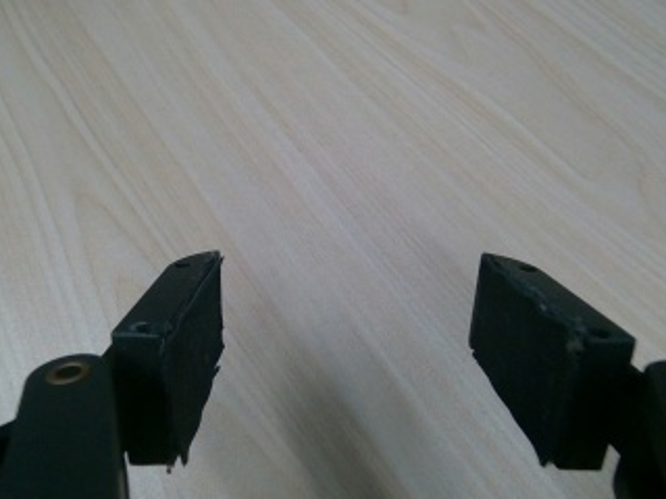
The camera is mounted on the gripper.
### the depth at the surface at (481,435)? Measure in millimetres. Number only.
132

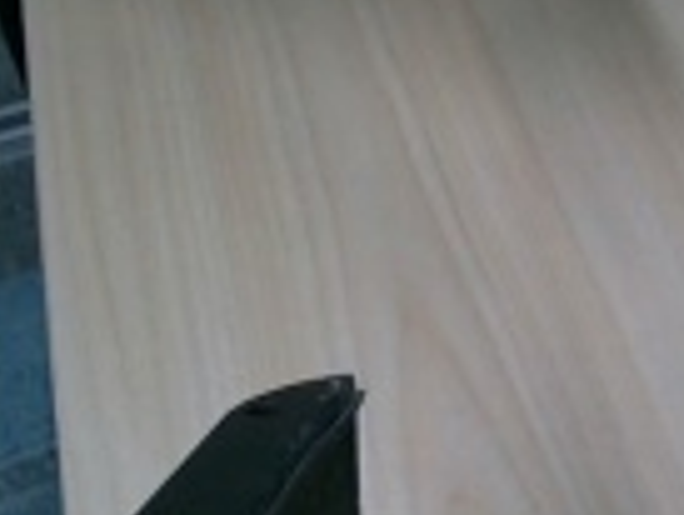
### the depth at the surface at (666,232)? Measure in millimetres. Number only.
211

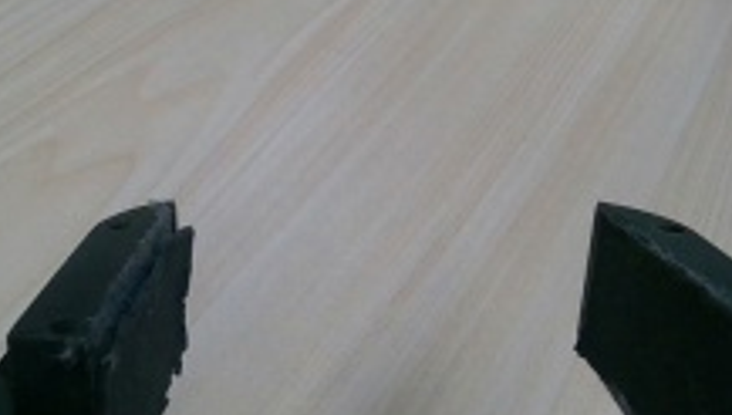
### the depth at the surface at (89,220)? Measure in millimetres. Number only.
193

